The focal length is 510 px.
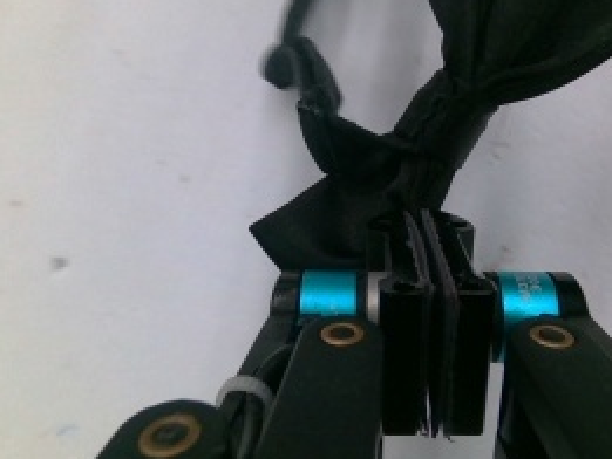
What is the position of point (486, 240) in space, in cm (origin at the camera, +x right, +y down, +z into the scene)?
(5.5, 0.3, 14.9)

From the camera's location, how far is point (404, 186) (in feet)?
0.30

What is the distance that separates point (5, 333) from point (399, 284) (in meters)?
0.18

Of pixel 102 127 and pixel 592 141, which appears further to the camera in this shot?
pixel 102 127

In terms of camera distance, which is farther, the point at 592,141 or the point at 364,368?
the point at 592,141

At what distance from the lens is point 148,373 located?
183mm

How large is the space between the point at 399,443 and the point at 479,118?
0.10 meters

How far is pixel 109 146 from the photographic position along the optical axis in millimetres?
204

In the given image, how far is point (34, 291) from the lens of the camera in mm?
205

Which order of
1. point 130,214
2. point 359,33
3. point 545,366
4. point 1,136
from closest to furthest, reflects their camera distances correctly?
point 545,366 < point 359,33 < point 130,214 < point 1,136

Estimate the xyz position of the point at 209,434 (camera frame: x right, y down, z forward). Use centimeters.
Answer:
(-1.0, 2.3, 5.8)

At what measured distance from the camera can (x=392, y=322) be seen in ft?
0.25

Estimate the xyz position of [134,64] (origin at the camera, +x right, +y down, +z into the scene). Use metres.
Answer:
(-0.066, -0.064, 0.206)

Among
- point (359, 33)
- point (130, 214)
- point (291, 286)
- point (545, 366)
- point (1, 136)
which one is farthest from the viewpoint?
point (1, 136)

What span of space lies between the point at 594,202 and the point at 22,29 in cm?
23.4

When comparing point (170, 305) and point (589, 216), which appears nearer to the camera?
point (589, 216)

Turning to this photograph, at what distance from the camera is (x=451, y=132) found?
8.8 centimetres

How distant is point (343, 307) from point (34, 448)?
16.7cm

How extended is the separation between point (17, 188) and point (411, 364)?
0.638ft

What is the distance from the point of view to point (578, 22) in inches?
3.03

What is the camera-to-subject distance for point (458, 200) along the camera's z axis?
15.4cm

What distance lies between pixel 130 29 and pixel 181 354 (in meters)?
0.13

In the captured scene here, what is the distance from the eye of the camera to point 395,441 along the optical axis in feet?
0.49
